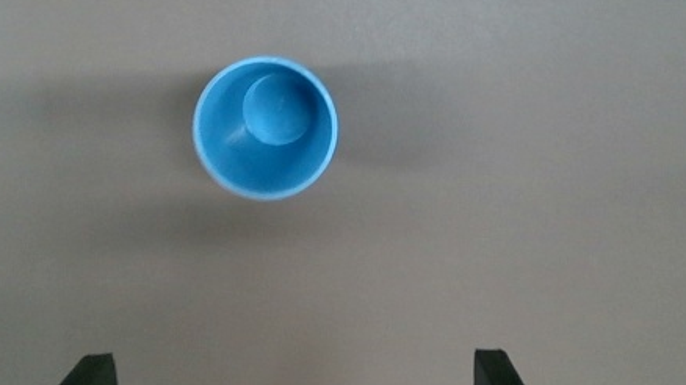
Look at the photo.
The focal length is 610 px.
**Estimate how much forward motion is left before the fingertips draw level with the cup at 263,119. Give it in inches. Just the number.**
11.3

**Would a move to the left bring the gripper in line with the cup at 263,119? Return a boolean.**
True

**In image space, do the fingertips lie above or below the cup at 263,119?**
Below

